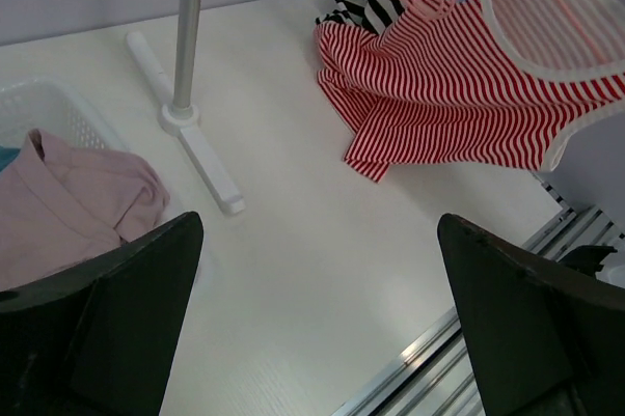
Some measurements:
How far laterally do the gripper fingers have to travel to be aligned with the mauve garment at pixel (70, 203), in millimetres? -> 253 millimetres to the left.
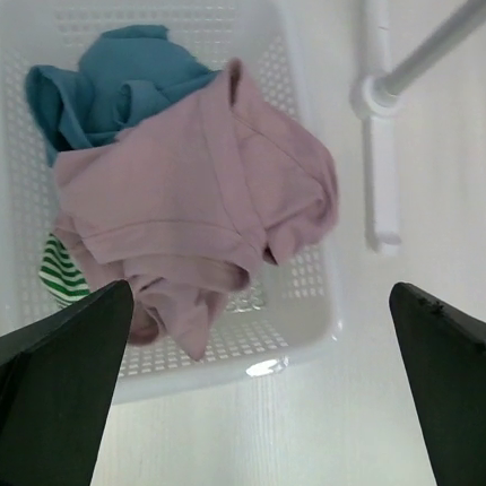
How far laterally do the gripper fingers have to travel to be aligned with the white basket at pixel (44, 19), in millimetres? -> 199 millimetres to the left.
